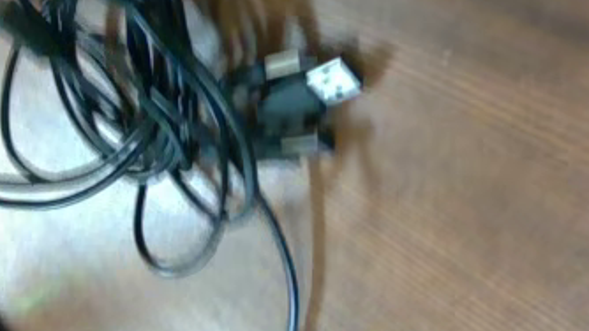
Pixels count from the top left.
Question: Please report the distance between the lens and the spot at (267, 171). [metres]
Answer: Seen from the camera, the spot at (267, 171) lies at a depth of 0.205 m.

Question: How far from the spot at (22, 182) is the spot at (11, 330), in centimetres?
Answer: The distance separating the spot at (11, 330) and the spot at (22, 182) is roughly 12.9 cm.

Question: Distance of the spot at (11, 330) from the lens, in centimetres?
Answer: From the viewpoint of this photo, the spot at (11, 330) is 38.6 cm away.

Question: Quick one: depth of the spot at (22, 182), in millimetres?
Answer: Along the camera's viewing axis, the spot at (22, 182) is 325 mm out.

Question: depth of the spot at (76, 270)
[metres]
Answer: Along the camera's viewing axis, the spot at (76, 270) is 0.307 m out.

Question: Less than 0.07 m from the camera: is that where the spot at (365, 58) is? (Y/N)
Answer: N

